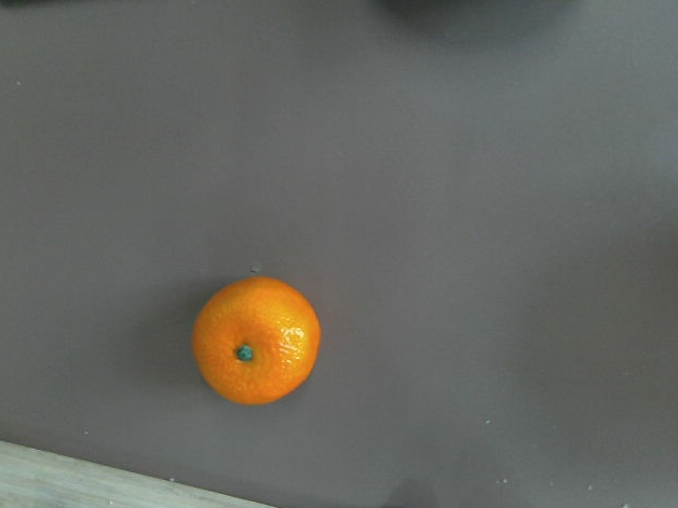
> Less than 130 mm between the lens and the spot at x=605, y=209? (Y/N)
N
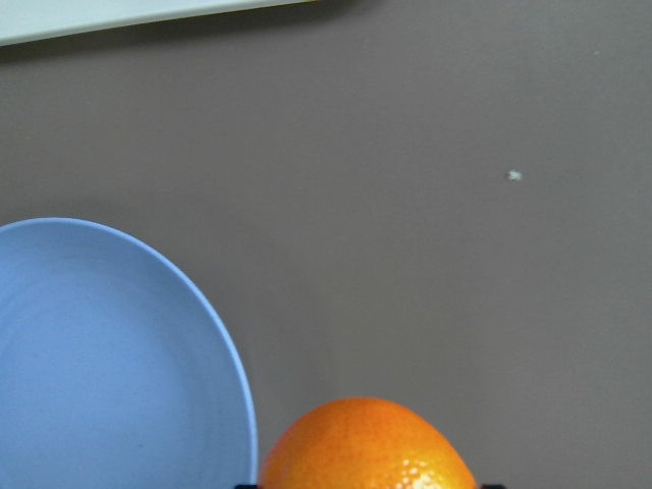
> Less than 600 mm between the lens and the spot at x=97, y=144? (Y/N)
Y
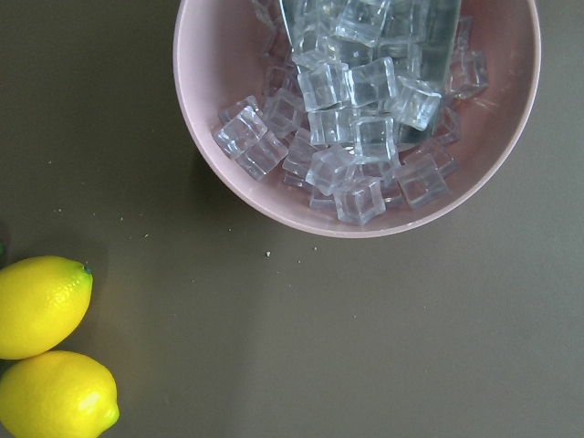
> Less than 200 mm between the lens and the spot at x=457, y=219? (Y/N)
N
